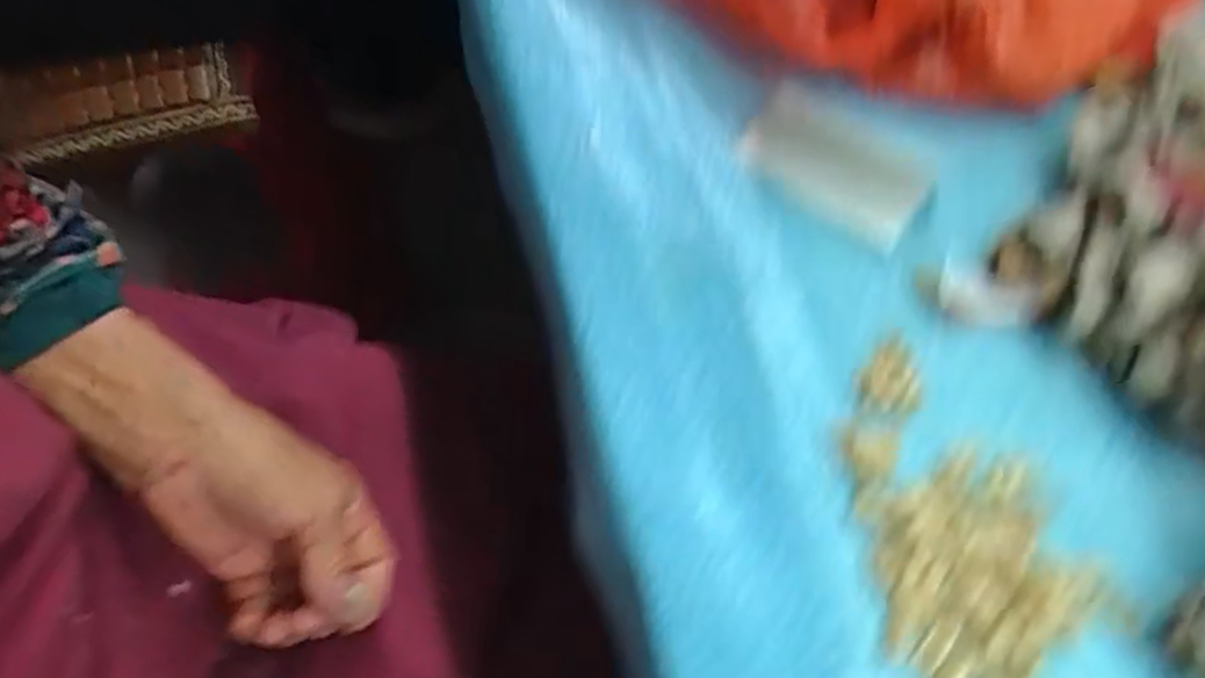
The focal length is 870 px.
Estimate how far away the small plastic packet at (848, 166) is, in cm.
37.6
